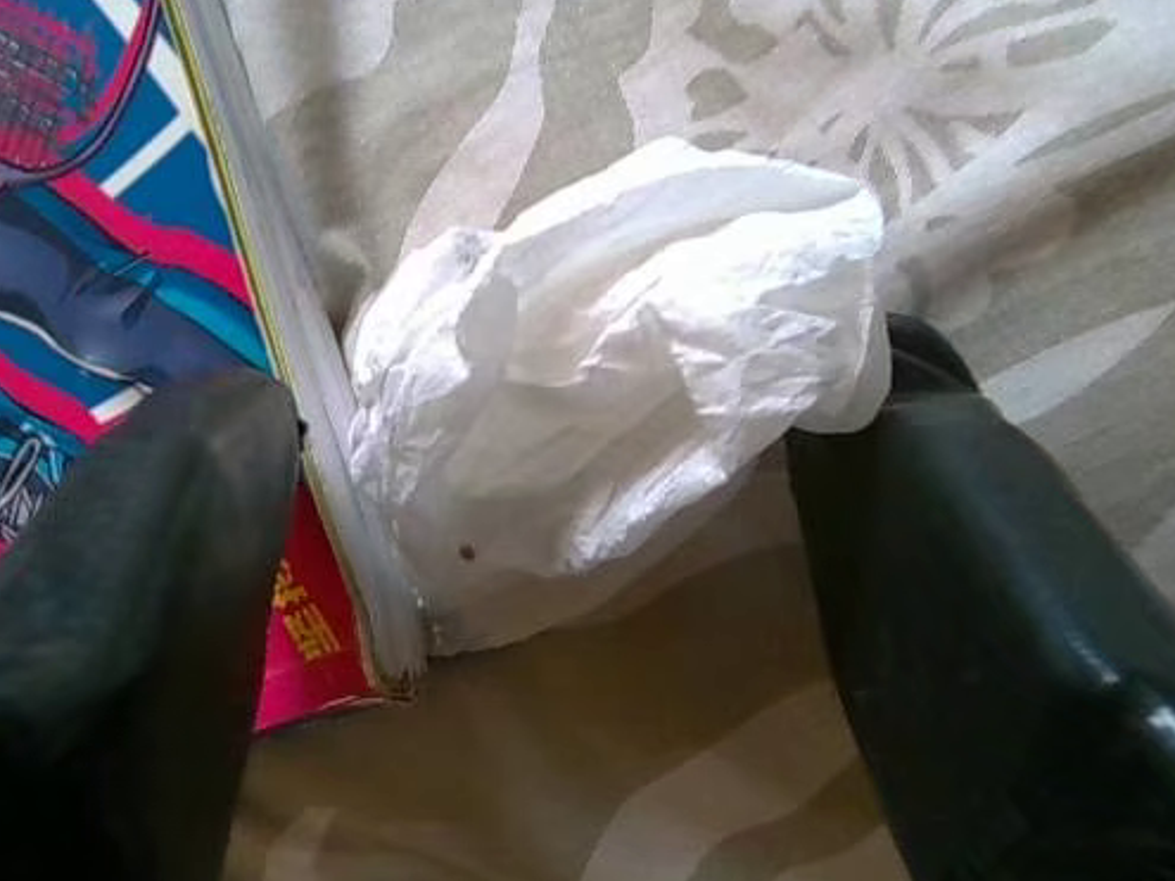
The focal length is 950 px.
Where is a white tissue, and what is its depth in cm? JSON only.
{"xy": [575, 371], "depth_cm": 7.9}
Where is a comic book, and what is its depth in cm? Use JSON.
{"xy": [34, 229], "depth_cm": 11.1}
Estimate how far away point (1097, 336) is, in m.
0.086
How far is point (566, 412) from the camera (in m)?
0.080
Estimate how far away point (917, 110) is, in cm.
9.0
